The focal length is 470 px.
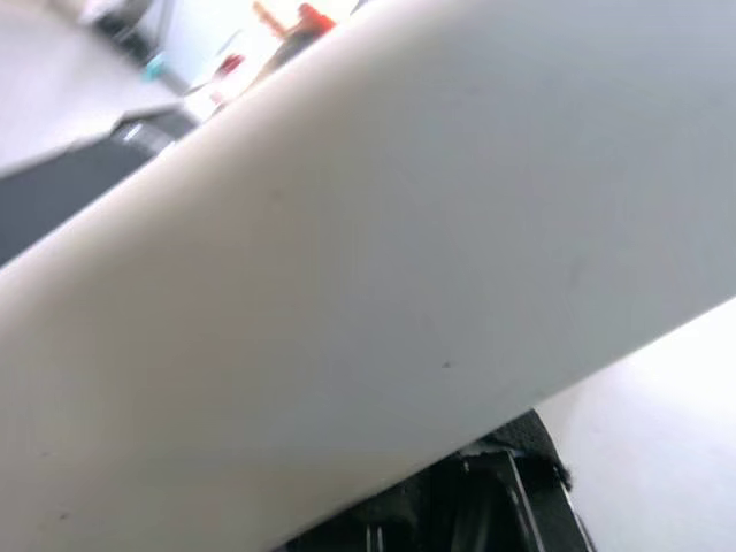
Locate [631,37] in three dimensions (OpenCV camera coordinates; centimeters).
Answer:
(3.1, -2.9, 5.6)

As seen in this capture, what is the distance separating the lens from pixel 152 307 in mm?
60

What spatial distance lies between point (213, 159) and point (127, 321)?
2.4 centimetres

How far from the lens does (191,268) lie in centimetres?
5.9

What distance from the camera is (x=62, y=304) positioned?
0.060 metres

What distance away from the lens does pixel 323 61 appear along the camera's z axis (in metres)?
0.058

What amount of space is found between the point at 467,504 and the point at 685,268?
0.043m

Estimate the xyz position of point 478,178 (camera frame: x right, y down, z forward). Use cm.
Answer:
(1.3, -1.2, 5.8)

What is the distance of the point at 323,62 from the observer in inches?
2.28

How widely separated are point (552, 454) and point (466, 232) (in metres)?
0.035

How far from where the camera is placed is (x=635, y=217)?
2.37 inches

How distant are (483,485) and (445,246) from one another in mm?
32

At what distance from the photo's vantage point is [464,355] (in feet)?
0.206

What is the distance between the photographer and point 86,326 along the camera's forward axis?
61 millimetres

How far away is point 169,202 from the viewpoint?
5.9 cm

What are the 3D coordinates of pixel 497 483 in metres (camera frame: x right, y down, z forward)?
(0.016, 0.027, 0.062)

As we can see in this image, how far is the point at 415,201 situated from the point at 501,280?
0.015m

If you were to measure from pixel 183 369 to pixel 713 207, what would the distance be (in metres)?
0.072
